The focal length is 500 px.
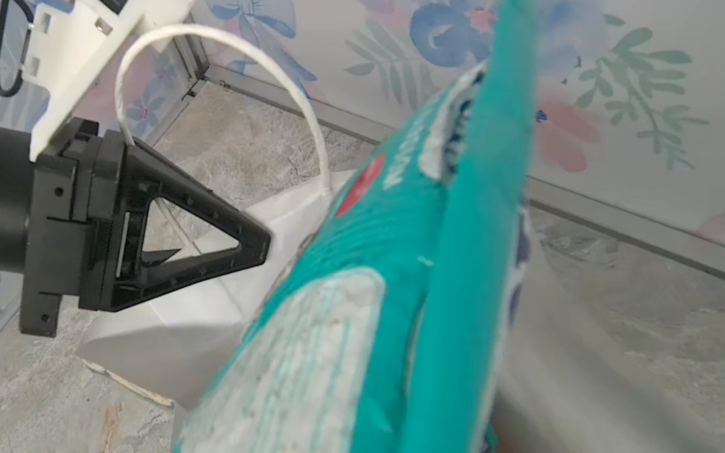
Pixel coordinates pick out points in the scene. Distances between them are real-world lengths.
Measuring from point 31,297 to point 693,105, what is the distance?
1.497 feet

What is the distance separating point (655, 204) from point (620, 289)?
0.281ft

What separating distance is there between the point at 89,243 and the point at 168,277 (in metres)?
0.048

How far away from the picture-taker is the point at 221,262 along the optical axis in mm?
220

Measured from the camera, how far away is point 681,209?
513mm

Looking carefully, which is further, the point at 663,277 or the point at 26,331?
the point at 663,277

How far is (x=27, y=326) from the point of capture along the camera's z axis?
5.95 inches

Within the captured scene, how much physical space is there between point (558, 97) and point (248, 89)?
36.5 centimetres

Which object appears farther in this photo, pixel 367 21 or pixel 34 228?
pixel 367 21

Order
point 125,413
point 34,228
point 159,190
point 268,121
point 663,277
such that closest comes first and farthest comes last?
point 34,228 < point 159,190 < point 125,413 < point 663,277 < point 268,121

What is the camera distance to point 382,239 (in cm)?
9.5

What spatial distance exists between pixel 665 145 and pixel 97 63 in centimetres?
44.3

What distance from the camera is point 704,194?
49.1 centimetres

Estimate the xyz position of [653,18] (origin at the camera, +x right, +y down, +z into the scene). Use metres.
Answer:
(0.181, -0.128, 0.408)

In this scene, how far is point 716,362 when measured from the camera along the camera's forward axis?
0.452 metres

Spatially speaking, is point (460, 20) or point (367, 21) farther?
point (367, 21)

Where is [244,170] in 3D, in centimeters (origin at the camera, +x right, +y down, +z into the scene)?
(-14.3, -6.2, 57.9)

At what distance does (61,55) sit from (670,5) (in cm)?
38.3

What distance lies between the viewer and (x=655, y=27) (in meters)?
0.412

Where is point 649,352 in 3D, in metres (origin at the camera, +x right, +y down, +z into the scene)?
(0.207, 0.092, 0.456)

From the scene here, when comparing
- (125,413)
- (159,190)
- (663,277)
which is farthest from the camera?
(663,277)

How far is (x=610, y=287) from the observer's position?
483 millimetres

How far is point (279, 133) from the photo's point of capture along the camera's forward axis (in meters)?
0.603
